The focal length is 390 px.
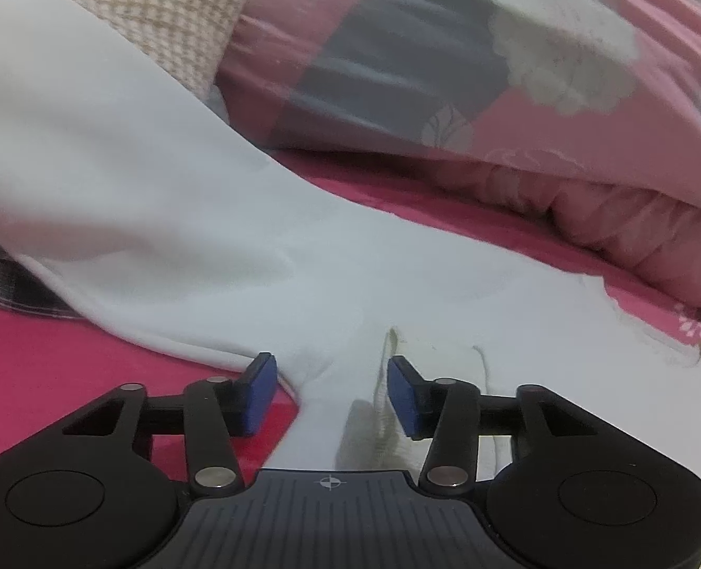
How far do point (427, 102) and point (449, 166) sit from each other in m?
0.084

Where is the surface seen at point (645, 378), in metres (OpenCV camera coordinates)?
(0.230, 0.074, 0.234)

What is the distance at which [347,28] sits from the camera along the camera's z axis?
26.4 centimetres

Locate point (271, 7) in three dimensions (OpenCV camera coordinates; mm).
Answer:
(-66, -237, 269)

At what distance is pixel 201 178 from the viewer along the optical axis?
21.0 cm

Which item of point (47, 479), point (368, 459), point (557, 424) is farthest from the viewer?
point (368, 459)

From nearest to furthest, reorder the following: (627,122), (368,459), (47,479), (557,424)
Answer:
1. (47,479)
2. (557,424)
3. (368,459)
4. (627,122)

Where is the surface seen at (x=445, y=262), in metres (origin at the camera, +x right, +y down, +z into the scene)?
(0.072, -0.016, 0.287)

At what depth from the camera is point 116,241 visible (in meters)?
0.167

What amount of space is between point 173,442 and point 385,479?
0.107 m

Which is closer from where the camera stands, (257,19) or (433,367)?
(433,367)

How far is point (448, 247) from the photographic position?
30.3 cm

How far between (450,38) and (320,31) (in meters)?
0.105

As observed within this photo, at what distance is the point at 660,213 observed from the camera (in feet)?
1.043

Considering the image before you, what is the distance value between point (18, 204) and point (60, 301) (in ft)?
0.194

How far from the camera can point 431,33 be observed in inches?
9.85

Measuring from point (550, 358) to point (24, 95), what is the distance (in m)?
0.338

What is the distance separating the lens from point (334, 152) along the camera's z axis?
0.376 meters

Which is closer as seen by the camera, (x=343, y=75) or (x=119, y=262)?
(x=119, y=262)

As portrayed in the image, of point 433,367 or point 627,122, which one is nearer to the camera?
point 433,367

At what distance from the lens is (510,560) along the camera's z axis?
0.043 m

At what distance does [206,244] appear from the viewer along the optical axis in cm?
19.7

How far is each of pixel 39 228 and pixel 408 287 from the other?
8.54 inches
